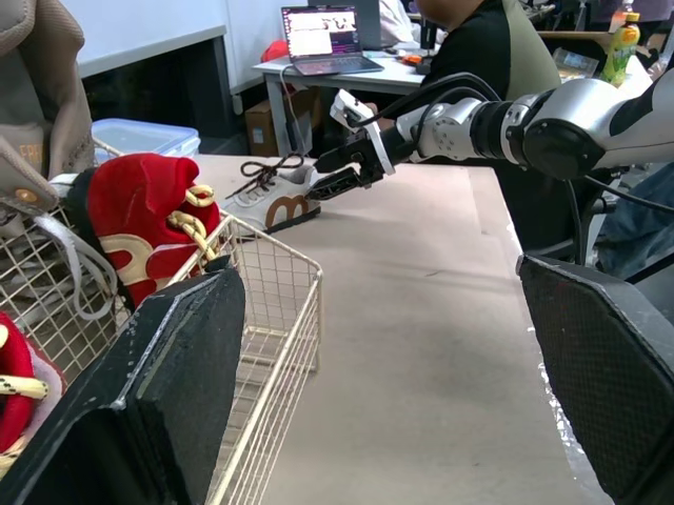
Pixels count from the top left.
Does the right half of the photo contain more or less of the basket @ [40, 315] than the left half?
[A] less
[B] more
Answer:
[A] less
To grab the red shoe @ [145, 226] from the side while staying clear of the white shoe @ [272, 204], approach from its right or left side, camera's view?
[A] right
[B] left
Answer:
[B] left
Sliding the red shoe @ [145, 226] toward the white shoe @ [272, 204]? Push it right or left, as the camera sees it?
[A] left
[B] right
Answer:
[B] right
